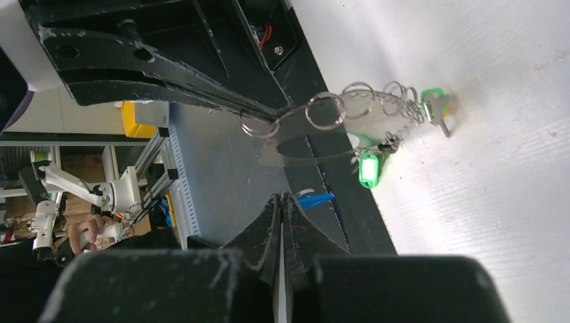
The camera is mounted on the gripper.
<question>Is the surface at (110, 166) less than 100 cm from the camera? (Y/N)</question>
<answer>N</answer>
